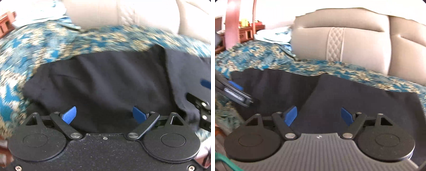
<question>please estimate depth for the pants located at x=347, y=94
Roughly is fine. Answer in a sentence.</question>
<answer>From where the picture was taken, the pants located at x=347, y=94 are about 22 centimeters away.</answer>
<question>Compared with the spot at pixel x=360, y=47, is the spot at pixel x=320, y=85 farther from the camera?</question>
<answer>no</answer>
<question>If I'm looking through this camera, how far away is the spot at pixel x=376, y=123? Roughly is fine. Answer in a sentence.</question>
<answer>The camera depth at the spot at pixel x=376, y=123 is 7 centimeters.</answer>
<question>distance camera the cream padded headboard located at x=347, y=43
Roughly is fine. Answer in a sentence.</question>
<answer>By my estimate, the cream padded headboard located at x=347, y=43 is 48 centimeters from the camera.</answer>
<question>The spot at pixel x=291, y=30 farther than the spot at pixel x=312, y=63 by? Roughly is fine. Answer in a sentence.</question>
<answer>From the viewpoint, the spot at pixel x=291, y=30 is farther than the spot at pixel x=312, y=63 by approximately 14 centimeters.</answer>
